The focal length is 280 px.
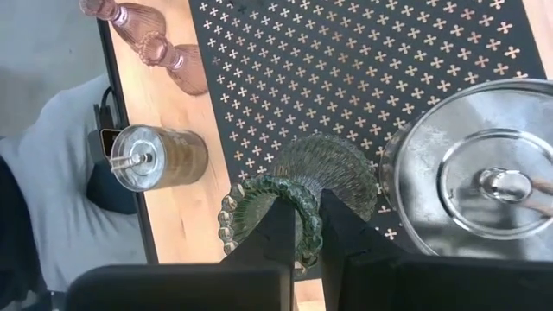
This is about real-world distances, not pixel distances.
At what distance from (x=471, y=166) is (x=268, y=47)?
16.1cm

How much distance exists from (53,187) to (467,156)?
35.84 inches

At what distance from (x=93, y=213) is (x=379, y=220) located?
775mm

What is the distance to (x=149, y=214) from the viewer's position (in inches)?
16.52

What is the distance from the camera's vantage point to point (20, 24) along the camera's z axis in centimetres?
162.2

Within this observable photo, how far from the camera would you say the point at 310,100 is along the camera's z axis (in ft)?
0.679

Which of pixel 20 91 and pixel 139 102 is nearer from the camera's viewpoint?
pixel 139 102

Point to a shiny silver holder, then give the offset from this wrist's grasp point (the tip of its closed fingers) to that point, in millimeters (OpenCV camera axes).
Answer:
(492, 176), offset (68, -11, -10)

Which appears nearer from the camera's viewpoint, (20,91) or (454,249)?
(454,249)

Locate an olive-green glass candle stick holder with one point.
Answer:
(324, 173)

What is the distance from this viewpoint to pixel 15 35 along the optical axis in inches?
64.31

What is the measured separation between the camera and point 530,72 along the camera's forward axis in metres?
0.166

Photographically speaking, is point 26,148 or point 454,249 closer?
point 454,249

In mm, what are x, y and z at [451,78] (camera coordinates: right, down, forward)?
(115, -50, 179)

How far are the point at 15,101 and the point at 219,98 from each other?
2068mm

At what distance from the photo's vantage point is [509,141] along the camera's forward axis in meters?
0.102

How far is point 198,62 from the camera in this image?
352 millimetres

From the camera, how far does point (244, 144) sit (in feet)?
0.733

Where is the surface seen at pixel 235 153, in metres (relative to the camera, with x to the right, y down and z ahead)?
(-0.030, -0.002, 0.226)
